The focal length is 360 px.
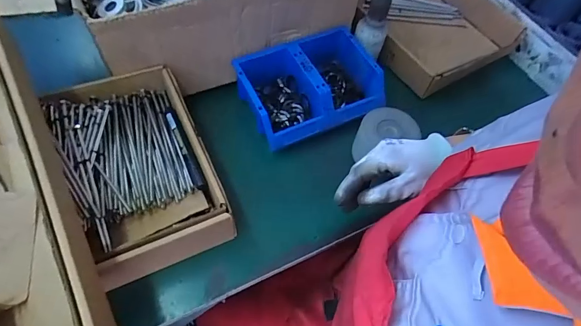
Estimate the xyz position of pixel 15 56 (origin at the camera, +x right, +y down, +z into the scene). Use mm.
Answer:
(-312, -120, 407)

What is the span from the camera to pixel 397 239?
32.3 cm

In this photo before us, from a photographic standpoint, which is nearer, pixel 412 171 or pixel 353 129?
pixel 412 171

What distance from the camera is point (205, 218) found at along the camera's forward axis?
42.1 cm

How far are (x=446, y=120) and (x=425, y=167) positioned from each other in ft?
0.939

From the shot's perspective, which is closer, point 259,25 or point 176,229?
point 176,229

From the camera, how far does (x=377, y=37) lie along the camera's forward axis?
61.2 centimetres

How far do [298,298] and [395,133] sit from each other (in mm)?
313

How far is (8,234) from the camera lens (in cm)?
35.0

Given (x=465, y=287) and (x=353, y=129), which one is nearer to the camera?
(x=465, y=287)

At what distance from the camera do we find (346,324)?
321 millimetres

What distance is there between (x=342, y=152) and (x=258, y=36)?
23.1 centimetres

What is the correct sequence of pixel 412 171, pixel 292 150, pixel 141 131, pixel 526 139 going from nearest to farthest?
pixel 526 139
pixel 412 171
pixel 141 131
pixel 292 150

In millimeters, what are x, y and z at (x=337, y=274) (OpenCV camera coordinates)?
(72, 171, 551)

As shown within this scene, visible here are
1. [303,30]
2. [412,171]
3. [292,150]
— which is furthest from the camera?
[303,30]

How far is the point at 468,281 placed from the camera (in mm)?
237

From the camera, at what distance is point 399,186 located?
1.333ft

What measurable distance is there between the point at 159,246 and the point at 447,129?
51.4cm

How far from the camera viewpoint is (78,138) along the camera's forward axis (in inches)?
17.62

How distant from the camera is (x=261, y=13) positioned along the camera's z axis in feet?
1.829

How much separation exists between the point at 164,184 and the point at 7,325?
0.212 meters

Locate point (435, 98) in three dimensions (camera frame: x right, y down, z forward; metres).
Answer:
(0.255, -0.114, 0.655)

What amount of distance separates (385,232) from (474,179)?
3.58 inches
